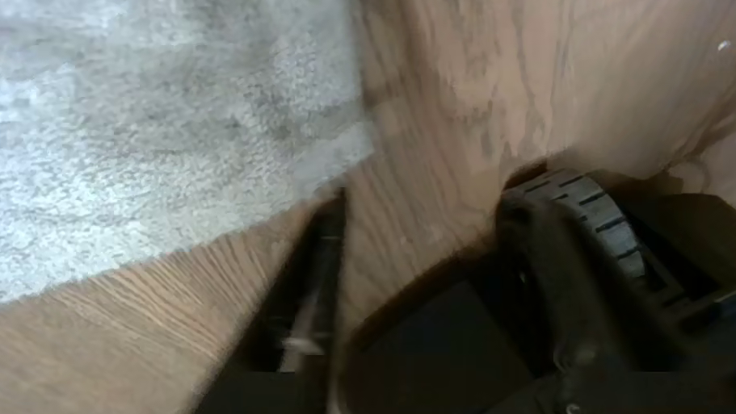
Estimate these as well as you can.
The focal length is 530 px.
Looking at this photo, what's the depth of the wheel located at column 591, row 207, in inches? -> 15.1 in.
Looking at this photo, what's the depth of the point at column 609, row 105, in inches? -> 16.9 in.
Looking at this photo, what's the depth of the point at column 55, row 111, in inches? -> 9.8 in.
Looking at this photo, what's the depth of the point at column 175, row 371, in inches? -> 18.7 in.
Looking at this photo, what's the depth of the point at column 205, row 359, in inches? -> 19.0 in.
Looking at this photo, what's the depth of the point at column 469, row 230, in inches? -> 19.4 in.
